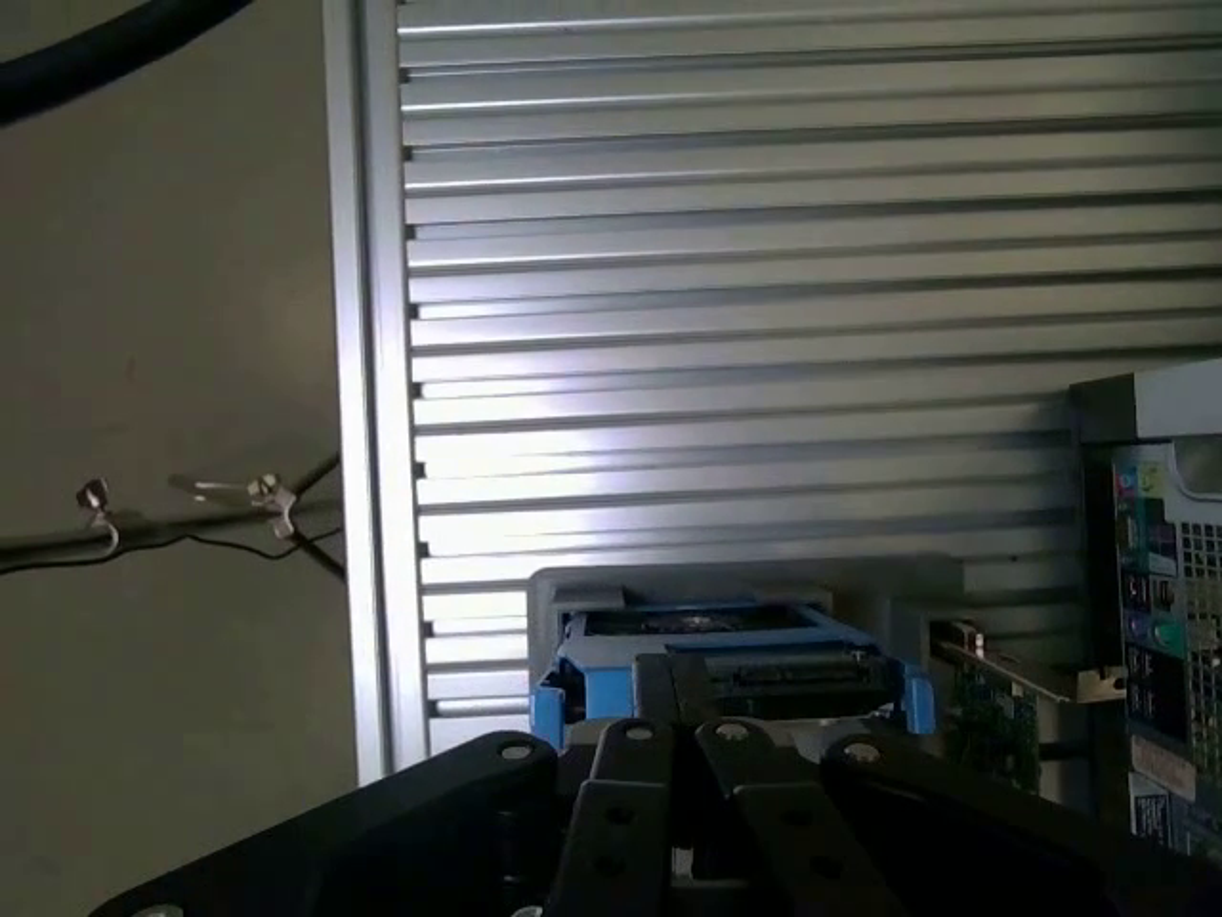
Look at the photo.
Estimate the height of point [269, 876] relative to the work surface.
It's 30.4cm up.
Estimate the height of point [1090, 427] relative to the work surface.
It's 2.6cm up.
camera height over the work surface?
The camera is at 38.0cm.
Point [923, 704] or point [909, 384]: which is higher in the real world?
Point [923, 704] is higher.
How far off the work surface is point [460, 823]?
It's 28.6cm up.
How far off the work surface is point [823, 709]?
Its height is 15.7cm.
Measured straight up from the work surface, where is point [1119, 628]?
It's 1.8cm up.
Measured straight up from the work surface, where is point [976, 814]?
Its height is 29.0cm.
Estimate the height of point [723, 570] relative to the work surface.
It's 0.0cm up.
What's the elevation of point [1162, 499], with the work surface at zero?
Its height is 5.0cm.
